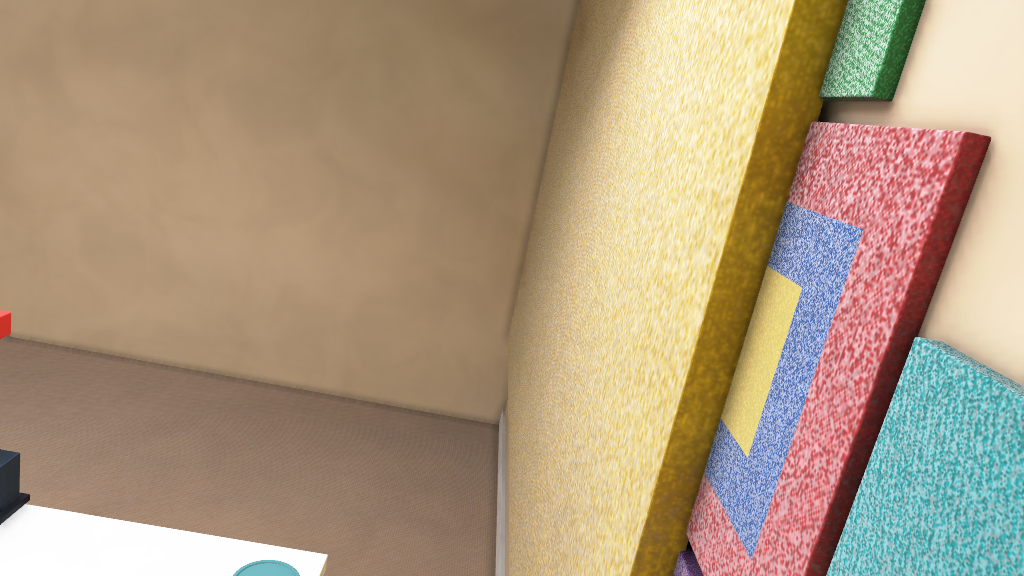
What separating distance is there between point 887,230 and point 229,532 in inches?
91.42

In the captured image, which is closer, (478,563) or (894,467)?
(894,467)

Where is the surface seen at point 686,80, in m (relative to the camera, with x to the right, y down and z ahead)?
(0.222, -0.264, 0.880)

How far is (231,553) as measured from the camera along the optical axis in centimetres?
107.8

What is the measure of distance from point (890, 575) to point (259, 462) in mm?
2646

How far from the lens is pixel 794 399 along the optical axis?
1.763ft

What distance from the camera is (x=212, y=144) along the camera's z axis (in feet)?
9.998

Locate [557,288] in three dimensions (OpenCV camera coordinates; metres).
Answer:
(0.117, 0.001, 1.782)

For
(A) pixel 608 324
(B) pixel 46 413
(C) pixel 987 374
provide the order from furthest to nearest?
1. (B) pixel 46 413
2. (A) pixel 608 324
3. (C) pixel 987 374

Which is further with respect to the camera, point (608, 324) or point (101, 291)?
point (101, 291)

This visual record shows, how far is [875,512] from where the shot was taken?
0.414 meters

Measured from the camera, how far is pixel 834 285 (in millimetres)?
511

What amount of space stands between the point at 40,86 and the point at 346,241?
1.447 metres

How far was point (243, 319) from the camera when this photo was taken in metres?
3.259

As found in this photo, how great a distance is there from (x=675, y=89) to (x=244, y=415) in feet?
8.645

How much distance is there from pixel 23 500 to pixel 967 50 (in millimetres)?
1329

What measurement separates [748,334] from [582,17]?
2.222 metres

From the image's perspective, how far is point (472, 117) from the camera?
3025 mm

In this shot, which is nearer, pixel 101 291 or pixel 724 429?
pixel 724 429

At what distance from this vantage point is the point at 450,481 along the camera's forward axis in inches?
111.62

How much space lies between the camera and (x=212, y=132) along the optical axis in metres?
3.034

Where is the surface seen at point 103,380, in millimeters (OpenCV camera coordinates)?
(-1810, 410, 3058)

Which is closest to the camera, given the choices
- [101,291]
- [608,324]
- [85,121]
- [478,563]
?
[608,324]
